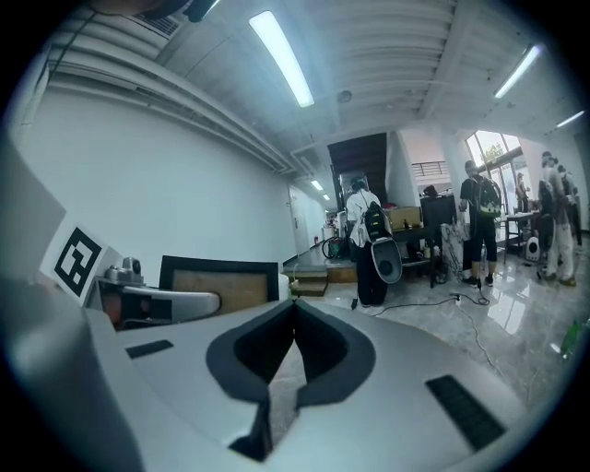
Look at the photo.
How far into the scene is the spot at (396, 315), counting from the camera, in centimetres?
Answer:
114.0 centimetres
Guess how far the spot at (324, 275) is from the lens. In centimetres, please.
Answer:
233.2 centimetres
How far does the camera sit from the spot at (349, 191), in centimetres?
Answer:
237.1 centimetres
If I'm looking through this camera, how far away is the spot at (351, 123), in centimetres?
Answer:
197.4 centimetres
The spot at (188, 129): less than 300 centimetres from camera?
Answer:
Yes
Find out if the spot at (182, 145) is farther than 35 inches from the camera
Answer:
Yes
